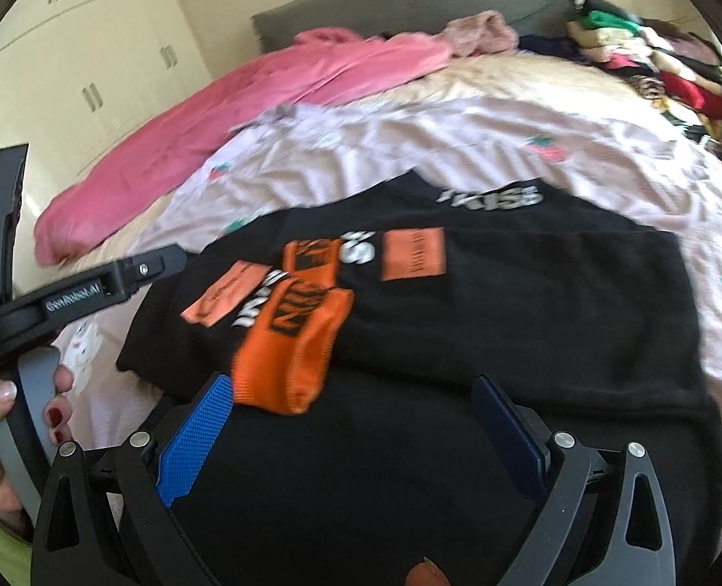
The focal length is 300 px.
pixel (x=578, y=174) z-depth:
24.6 centimeters
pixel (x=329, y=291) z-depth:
18.8 centimeters
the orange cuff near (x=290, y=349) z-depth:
16.9 centimeters
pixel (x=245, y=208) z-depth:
34.9 centimeters
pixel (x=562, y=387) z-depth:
13.1 centimeters
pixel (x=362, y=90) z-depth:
68.6 centimeters
